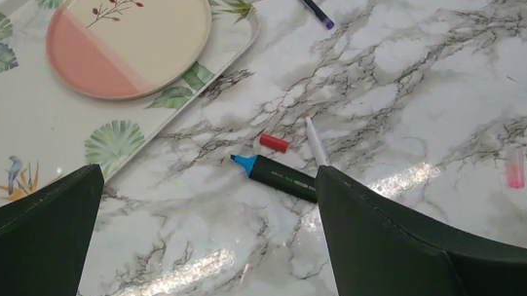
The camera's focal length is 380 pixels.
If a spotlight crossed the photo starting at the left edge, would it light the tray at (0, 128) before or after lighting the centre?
before
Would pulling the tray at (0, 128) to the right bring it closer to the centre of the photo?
yes
